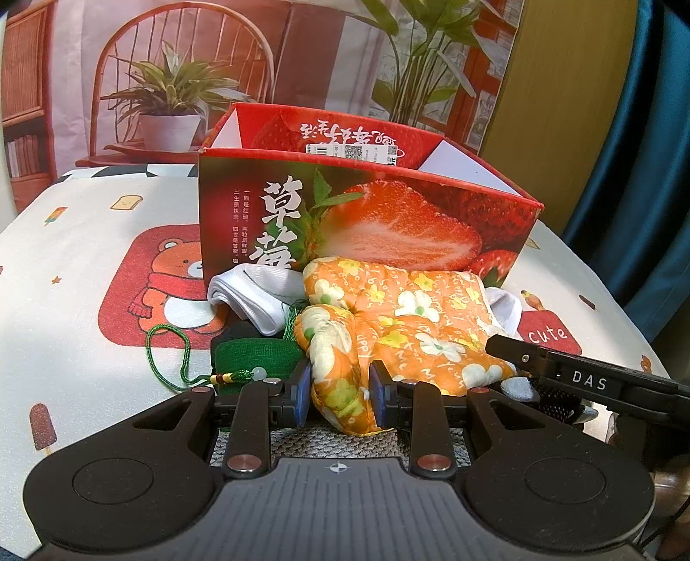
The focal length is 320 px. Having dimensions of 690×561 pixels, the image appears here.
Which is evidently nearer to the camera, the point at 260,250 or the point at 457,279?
the point at 260,250

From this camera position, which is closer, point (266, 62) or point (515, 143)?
point (266, 62)

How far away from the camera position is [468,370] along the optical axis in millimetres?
173

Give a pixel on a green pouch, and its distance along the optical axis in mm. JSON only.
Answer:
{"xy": [255, 357], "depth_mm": 168}

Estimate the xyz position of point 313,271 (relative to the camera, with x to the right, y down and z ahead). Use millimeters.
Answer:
(-19, -14, 238)

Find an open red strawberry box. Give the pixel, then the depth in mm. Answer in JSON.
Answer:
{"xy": [366, 215], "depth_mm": 240}

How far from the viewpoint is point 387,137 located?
1.364 ft

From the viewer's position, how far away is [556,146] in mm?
599

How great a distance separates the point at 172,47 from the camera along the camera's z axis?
0.439 metres

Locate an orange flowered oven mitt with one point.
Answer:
(410,320)

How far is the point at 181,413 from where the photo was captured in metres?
0.081

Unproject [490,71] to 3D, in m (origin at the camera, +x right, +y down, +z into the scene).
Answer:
(0.353, -0.510, 0.560)

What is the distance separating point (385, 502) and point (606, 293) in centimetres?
62.9

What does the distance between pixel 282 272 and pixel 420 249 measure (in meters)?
0.119

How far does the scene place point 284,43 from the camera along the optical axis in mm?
490

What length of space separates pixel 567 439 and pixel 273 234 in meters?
0.222

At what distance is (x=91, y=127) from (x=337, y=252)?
69.2 cm

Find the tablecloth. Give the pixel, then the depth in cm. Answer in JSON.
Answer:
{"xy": [86, 241], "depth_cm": 28.4}

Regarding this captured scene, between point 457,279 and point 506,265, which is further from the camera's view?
point 506,265

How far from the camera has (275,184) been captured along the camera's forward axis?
0.691 ft

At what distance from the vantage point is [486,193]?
0.800 feet

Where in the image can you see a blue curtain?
(638, 151)

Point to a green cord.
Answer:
[172,353]
